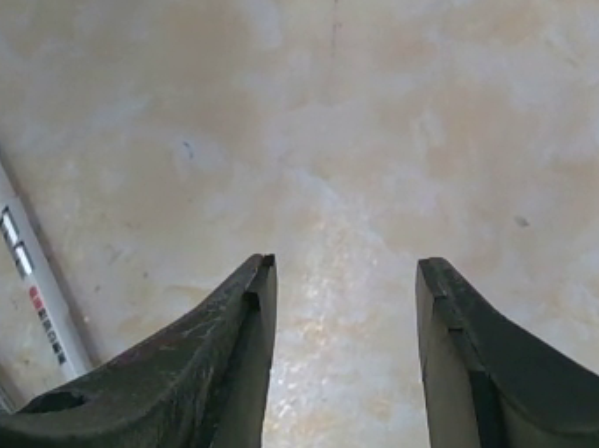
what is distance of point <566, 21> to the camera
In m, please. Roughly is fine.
I'd say 0.28m.
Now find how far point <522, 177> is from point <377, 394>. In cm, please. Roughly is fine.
~11cm
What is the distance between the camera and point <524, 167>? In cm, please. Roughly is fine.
About 28cm from the camera.
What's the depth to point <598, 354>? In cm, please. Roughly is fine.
The depth is 29cm.
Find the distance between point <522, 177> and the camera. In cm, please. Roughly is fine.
28cm or so.
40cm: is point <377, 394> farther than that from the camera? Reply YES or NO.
NO
